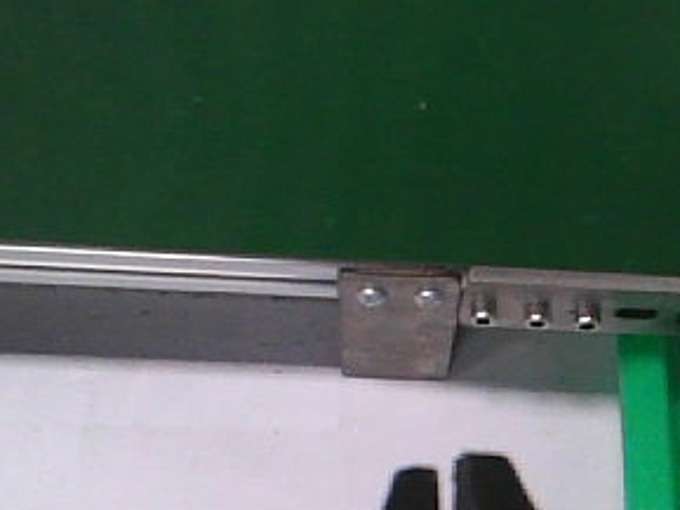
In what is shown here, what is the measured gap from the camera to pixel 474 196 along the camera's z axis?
31.3cm

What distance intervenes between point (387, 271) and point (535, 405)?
0.085 metres

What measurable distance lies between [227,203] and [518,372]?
0.372ft

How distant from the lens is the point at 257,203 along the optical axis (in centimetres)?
31.1

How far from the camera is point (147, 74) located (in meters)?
0.331

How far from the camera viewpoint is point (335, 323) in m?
0.336

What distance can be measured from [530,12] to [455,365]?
11.2 cm

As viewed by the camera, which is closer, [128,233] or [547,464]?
[128,233]

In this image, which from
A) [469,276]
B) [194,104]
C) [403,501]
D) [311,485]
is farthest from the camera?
[311,485]

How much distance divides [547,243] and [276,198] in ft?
0.241

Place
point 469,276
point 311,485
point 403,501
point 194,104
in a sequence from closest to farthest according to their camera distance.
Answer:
1. point 403,501
2. point 469,276
3. point 194,104
4. point 311,485

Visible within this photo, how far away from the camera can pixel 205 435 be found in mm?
355

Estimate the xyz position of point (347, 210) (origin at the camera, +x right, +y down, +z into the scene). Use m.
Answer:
(0.002, -0.012, 0.310)

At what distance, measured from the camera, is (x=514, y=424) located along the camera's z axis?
356 mm

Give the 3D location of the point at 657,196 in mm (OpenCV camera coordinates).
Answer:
(87, -16, 313)

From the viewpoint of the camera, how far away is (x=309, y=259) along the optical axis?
0.996ft

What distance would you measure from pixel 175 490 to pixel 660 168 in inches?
6.62

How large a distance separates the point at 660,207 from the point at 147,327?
15.6 cm

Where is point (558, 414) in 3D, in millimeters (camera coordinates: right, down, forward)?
(68, 50, 357)

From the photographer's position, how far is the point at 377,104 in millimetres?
328

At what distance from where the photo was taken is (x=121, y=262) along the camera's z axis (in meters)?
0.305

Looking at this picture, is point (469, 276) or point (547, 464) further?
point (547, 464)
